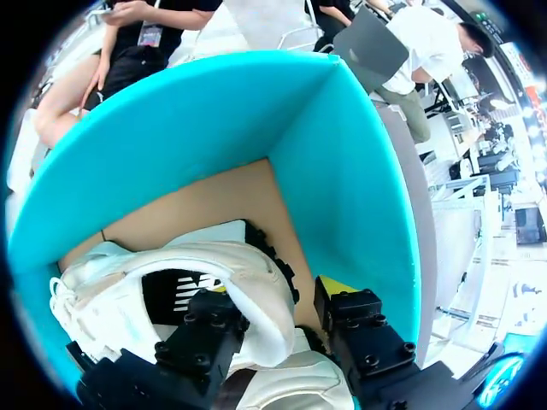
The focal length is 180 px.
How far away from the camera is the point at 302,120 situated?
10.0 cm

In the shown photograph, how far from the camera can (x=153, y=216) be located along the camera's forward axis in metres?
0.143

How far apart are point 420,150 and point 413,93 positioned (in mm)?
1140

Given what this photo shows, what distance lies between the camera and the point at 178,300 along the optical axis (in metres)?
0.111

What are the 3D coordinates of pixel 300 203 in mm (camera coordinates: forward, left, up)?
(154, -12, 6)

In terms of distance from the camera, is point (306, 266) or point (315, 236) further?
point (306, 266)

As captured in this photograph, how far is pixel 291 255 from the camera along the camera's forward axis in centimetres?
18.8

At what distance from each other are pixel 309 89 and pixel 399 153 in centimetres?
28.1

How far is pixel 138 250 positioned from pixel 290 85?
194 millimetres

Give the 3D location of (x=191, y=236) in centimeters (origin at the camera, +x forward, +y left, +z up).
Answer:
(14.4, 8.4, -2.3)

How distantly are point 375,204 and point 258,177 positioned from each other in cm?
12.8

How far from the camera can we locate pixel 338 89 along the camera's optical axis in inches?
2.55

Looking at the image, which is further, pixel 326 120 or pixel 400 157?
pixel 400 157

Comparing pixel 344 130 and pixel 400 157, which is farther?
pixel 400 157

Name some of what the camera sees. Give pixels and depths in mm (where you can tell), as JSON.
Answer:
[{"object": "teal shoebox", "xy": [214, 119], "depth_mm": 72}, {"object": "white sneaker", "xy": [239, 261]}]

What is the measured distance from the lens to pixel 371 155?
0.222 ft

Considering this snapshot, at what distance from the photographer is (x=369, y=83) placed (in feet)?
1.994

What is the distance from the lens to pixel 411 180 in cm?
27.8
